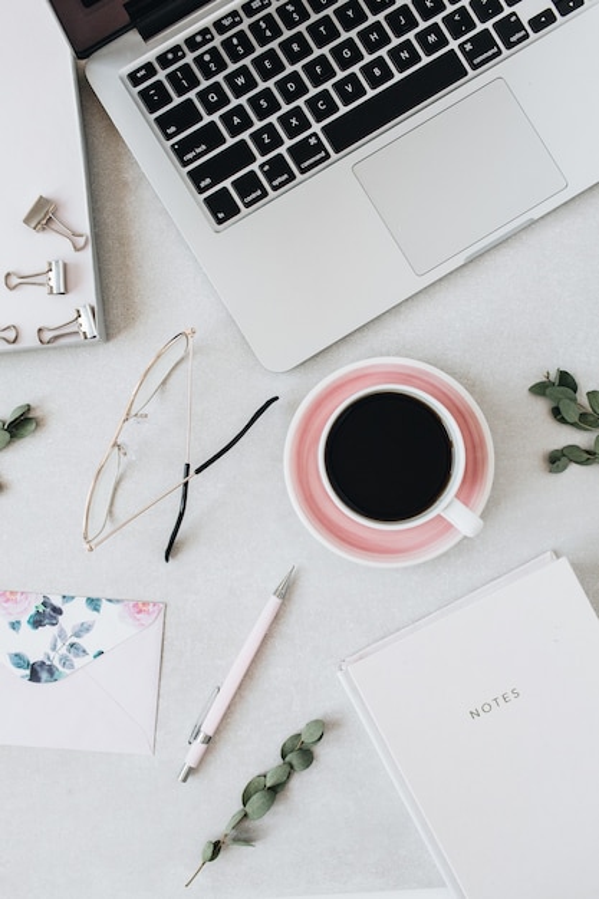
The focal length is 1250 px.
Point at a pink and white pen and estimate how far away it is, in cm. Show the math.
Pixel: (231, 682)
Endpoints: (180, 780), (292, 567)
Apparent size = sqrt((292 - 180)^2 + (780 - 567)^2) = 241 px
Physical size: about 14.5 cm
Distance from the camera = focal length * physical size / apparent size = 1250 * 14.5 / 241 = 75.2 cm
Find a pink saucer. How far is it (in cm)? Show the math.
Pixel: (332, 514)
Endpoints: (325, 545), (447, 375)
Apparent size = sqrt((447 - 325)^2 + (545 - 375)^2) = 209 px
Physical size: about 12.5 cm
Distance from the camera = focal length * physical size / apparent size = 1250 * 12.5 / 209 = 74.8 cm
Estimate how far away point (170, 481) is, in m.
0.769
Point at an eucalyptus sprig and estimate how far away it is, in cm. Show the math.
Pixel: (266, 789)
Endpoints: (186, 885), (322, 721)
Apparent size = sqrt((322 - 186)^2 + (885 - 721)^2) = 213 px
Physical size: about 12.9 cm
Distance from the camera = focal length * physical size / apparent size = 1250 * 12.9 / 213 = 75.7 cm
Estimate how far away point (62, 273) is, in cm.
73.9
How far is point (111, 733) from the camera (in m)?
0.765
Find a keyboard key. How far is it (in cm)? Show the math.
Pixel: (394, 101)
Endpoints: (328, 140), (460, 61)
Apparent size = sqrt((460 - 328)^2 + (140 - 61)^2) = 154 px
Physical size: about 9.0 cm
Distance from the camera = focal length * physical size / apparent size = 1250 * 9.0 / 154 = 73.1 cm
